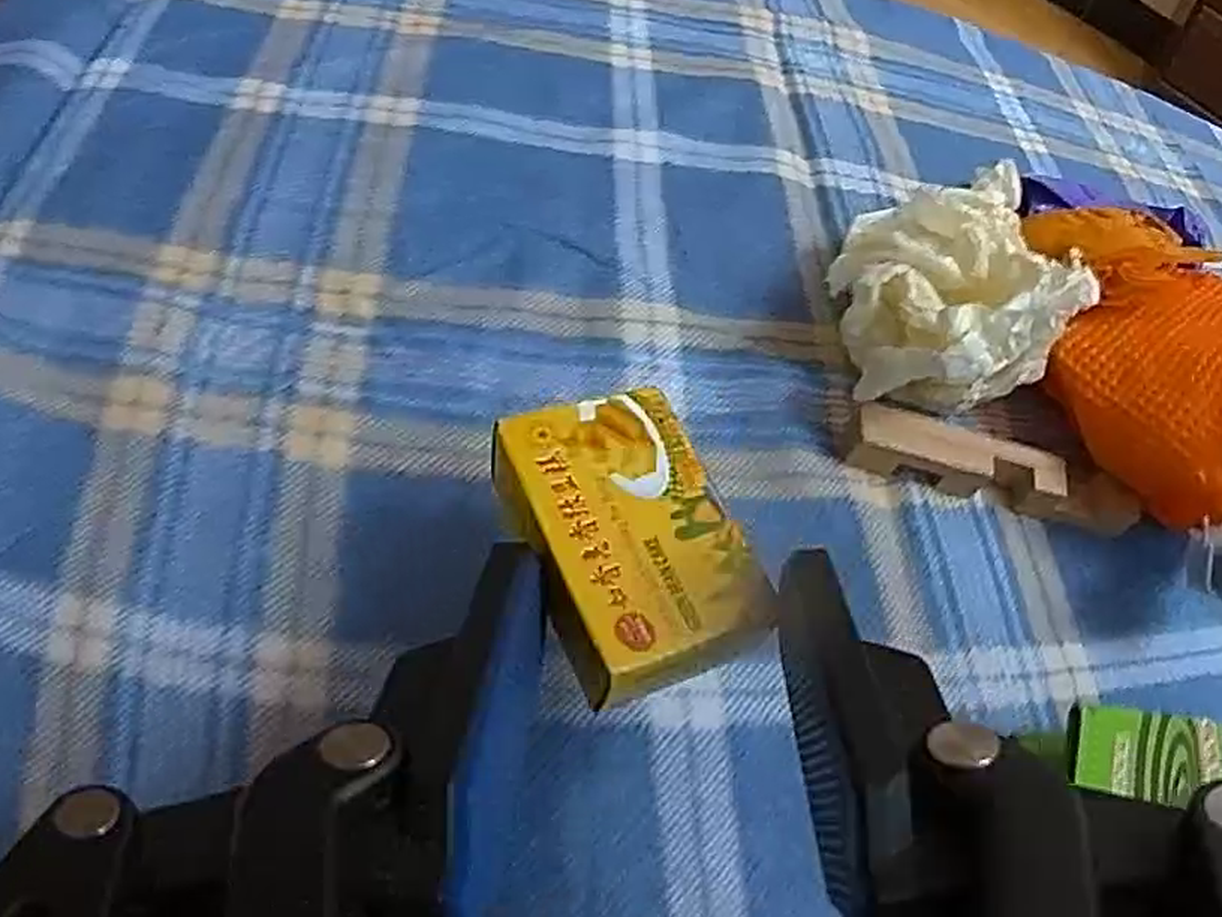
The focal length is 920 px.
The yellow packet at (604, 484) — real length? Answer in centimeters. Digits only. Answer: 4.1
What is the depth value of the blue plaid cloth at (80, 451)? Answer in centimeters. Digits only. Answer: 14.5
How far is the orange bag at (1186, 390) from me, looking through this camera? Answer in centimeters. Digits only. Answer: 18.2
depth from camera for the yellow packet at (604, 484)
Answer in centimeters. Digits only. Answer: 12.3
